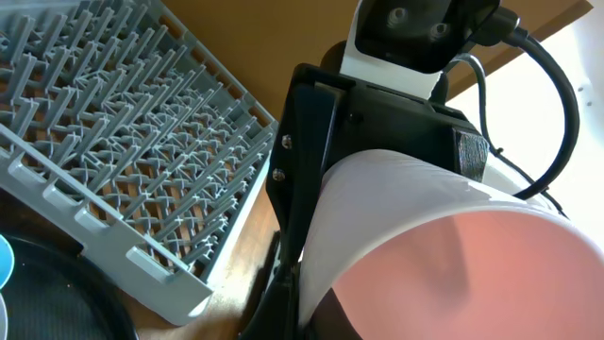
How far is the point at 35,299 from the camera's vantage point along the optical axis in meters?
0.33

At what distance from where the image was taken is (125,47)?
568mm

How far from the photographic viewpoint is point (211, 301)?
48.2 cm

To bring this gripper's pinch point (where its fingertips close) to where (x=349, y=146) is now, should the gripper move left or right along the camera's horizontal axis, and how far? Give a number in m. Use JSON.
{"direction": "right", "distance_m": 0.024}

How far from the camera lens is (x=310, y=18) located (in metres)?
0.68

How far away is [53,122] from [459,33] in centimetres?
50.3

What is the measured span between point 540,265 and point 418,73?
0.10 metres

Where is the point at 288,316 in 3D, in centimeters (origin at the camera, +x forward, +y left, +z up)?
(6.3, 0.3, -3.0)

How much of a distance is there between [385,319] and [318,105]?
9.6 centimetres

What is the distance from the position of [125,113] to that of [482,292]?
540 millimetres

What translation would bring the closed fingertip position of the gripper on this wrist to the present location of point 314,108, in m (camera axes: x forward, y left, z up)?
(0.042, -0.006, 0.062)

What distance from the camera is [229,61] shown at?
2.430 feet

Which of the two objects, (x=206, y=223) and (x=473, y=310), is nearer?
(x=473, y=310)

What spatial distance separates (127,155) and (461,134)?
1.456ft

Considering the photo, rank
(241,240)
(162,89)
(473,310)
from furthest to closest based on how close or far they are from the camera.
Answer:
(241,240) → (162,89) → (473,310)

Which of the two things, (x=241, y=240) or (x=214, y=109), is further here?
(x=214, y=109)

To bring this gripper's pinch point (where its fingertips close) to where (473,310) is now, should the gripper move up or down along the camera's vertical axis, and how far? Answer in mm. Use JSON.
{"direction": "down", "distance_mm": 22}

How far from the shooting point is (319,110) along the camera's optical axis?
137 millimetres

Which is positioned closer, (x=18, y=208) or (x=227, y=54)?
(x=18, y=208)

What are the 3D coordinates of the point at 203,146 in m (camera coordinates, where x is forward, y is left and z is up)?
(0.629, 0.204, 0.049)

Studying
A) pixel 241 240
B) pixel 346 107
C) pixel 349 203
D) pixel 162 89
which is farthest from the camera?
pixel 241 240

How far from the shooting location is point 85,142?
43.7cm

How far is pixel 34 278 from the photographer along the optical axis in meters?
0.33

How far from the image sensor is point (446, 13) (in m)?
0.13

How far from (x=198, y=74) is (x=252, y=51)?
13.7 cm

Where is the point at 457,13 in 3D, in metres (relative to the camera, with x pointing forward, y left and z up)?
(0.127, -0.065, 0.066)

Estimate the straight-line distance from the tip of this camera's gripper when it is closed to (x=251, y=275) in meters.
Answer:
0.51
